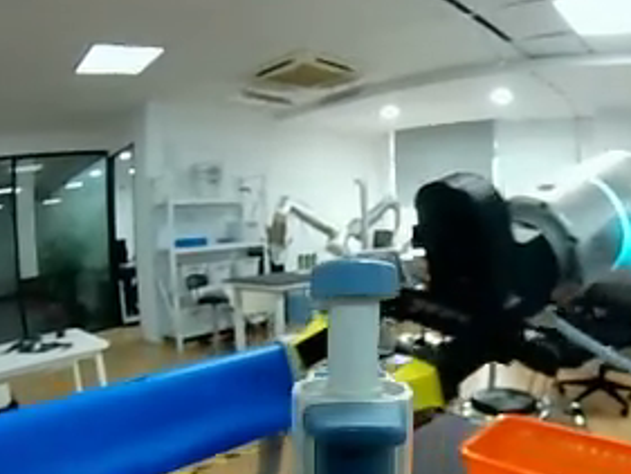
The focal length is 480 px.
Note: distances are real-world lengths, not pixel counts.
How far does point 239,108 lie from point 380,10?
2757mm

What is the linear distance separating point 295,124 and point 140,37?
296.5cm

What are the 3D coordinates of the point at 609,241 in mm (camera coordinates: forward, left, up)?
(332, -233, 8)

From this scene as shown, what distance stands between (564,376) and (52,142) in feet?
19.40

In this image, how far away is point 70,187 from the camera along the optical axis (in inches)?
213.26

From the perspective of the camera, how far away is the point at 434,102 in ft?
16.74

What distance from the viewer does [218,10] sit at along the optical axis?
2.90m

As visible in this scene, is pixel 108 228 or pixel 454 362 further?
pixel 108 228

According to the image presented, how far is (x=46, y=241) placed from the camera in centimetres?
516.8

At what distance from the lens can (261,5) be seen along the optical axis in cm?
289.6

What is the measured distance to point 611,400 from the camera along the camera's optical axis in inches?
103.26

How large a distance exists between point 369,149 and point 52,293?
464.8 centimetres

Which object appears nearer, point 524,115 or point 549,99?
point 549,99

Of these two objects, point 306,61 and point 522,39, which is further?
point 306,61

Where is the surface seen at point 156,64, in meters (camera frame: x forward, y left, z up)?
(3.765, 1.350, 1.542)

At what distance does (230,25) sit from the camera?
317.4 cm

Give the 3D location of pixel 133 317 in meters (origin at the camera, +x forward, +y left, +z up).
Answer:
(5.811, 2.365, -0.957)

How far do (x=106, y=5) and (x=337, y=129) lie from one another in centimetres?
417.6

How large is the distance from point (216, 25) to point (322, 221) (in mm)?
1641

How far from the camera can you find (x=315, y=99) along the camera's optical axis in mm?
5280

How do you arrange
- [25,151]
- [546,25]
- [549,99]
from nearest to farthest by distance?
[546,25]
[549,99]
[25,151]

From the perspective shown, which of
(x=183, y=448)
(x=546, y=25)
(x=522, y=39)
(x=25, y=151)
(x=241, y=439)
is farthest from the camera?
(x=25, y=151)

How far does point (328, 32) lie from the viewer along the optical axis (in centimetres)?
340.3
